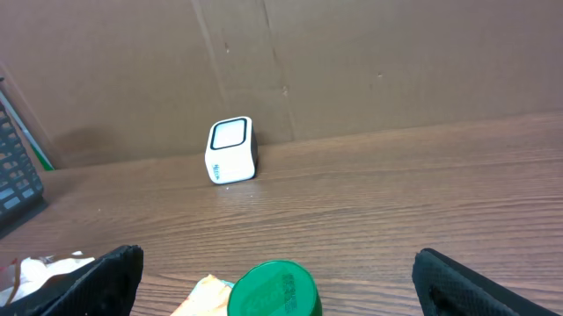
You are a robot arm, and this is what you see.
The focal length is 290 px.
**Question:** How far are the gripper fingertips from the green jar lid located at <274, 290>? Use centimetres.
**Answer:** 12.5 centimetres

